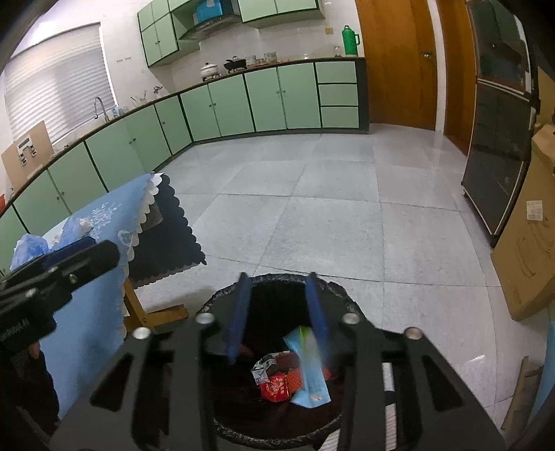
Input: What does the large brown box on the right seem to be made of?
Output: It seems to be made of cardboard.
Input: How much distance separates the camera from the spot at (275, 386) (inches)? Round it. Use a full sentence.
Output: The z-distance from the camera to the spot at (275, 386) is 17 inches.
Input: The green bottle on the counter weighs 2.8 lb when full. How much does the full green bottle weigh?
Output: 2.8 lb
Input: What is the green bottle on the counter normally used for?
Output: holding drinks
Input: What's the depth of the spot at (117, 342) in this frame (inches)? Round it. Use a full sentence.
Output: The estimated depth of the spot at (117, 342) from the camera is 6 inches.
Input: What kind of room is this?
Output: a kitchen
